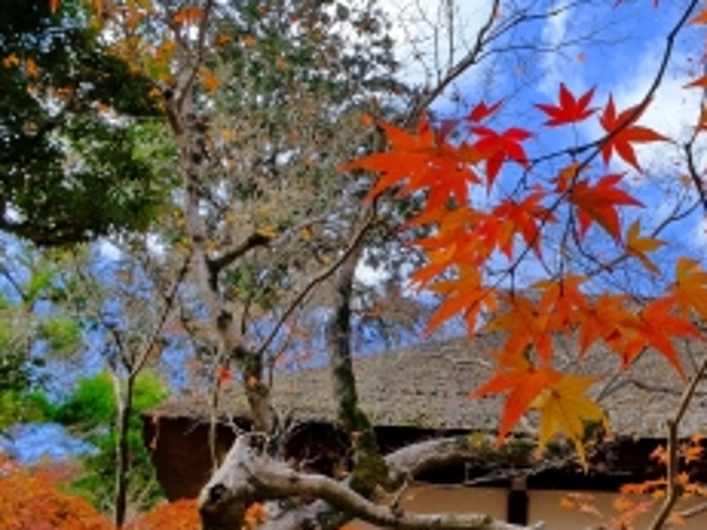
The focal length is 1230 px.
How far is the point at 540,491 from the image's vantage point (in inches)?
401

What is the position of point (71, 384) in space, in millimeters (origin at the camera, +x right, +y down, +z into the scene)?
(-4101, 1777, 19765)

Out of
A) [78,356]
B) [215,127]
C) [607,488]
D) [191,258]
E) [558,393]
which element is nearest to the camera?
[558,393]

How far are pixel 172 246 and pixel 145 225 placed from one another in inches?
19.8

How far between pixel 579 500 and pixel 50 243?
538cm

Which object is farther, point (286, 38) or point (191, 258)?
point (286, 38)

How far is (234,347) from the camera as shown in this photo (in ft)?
18.1

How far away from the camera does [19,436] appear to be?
19442 millimetres

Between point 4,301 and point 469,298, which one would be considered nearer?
point 469,298

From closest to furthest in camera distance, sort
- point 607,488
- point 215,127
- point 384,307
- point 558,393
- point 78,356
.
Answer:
point 558,393, point 215,127, point 607,488, point 384,307, point 78,356

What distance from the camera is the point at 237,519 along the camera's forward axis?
484 centimetres

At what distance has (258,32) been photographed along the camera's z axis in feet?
40.5

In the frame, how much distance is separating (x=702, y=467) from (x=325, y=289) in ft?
10.9

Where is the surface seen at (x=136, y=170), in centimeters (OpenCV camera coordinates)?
(-189, -86, 1165)

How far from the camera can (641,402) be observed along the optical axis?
10.2 meters

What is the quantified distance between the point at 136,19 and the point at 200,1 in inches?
56.8

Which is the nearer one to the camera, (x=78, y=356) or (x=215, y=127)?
(x=215, y=127)

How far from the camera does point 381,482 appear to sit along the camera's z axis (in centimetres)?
540

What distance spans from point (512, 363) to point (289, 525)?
12.3ft

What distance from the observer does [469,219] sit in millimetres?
1945

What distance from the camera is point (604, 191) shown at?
1834 mm

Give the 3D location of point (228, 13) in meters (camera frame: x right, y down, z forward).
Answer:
(-0.99, -2.07, 10.45)

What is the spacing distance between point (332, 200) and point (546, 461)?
6.83 ft
